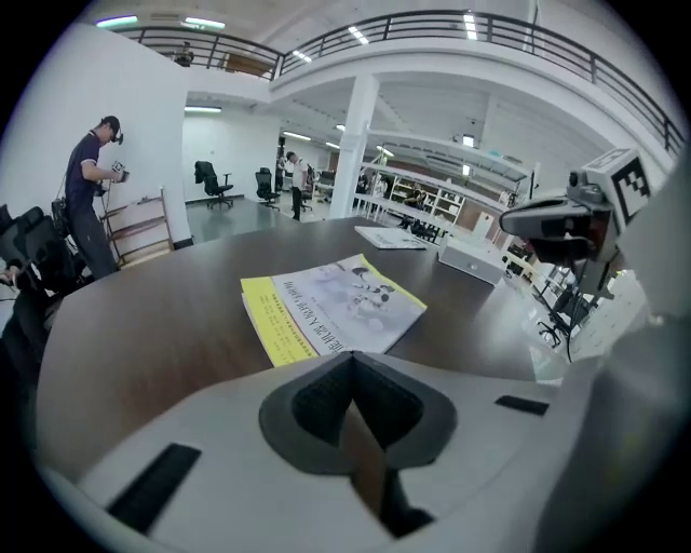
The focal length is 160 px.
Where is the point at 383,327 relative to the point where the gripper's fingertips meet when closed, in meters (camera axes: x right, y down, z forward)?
(0.046, 0.029, 0.127)

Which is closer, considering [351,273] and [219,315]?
[219,315]

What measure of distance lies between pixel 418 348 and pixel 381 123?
188.24 inches

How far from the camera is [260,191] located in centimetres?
403.6

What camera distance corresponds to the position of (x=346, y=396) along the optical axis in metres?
0.094

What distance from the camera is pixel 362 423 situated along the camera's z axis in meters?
0.132

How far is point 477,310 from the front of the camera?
1.119 feet

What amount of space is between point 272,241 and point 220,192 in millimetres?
4378

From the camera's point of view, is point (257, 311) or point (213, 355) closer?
point (213, 355)

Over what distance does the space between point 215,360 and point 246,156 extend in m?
5.424

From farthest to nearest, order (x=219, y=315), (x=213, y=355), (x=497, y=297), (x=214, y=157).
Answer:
(x=214, y=157)
(x=497, y=297)
(x=219, y=315)
(x=213, y=355)

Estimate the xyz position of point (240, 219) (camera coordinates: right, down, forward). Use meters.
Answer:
(-2.137, -1.060, 2.791)

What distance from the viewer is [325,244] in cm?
47.9

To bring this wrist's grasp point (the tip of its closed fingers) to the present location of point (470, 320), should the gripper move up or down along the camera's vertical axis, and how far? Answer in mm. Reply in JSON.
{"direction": "down", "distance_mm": 51}

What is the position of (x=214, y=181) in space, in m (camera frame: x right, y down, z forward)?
(-3.159, -2.156, 2.892)

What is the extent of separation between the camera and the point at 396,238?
65.7 centimetres

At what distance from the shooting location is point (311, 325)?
214 mm

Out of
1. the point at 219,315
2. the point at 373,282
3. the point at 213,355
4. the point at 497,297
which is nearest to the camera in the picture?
the point at 213,355

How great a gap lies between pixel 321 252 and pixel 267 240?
162mm

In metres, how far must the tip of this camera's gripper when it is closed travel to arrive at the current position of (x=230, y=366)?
0.159

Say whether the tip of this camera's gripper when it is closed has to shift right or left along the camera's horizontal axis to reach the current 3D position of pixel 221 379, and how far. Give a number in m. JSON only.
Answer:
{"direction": "left", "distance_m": 0.147}

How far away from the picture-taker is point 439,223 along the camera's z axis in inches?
70.86

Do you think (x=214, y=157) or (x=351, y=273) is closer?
(x=351, y=273)

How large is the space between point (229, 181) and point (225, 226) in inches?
88.30

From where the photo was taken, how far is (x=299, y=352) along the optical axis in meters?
0.177

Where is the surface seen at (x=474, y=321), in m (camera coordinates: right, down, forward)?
(0.282, 0.108, 0.304)

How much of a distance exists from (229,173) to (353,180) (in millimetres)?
3750
